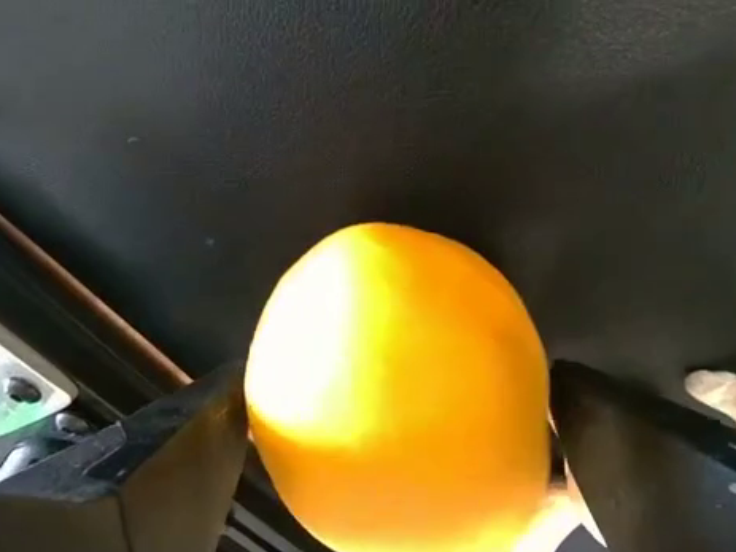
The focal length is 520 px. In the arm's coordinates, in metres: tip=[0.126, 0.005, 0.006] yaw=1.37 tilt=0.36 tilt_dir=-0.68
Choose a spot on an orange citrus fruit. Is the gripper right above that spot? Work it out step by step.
Orange citrus fruit: pixel (395, 390)
Going straight down, the gripper lands at: (403, 380)
Error right in the image: about 0.000 m
Error up in the image: about 0.016 m
Image right, in the arm's axes = (cos(yaw), sin(yaw)) = (cos(1.37), sin(1.37)) = (0.199, 0.980)
Image up, in the arm's axes = (-sin(yaw), cos(yaw)) = (-0.980, 0.199)
Move = error right * image right + error up * image up = 0.000 * (0.199, 0.980) + 0.016 * (-0.980, 0.199) = (-0.016, 0.003) m
Goal = tip + move = (0.126, 0.005) + (-0.016, 0.003) = (0.110, 0.008) m
Length of the move = sqrt((-0.016)^2 + 0.003^2) = 0.016 m
Lined up (within 0.02 m)? 0.016 < 0.02, so yes
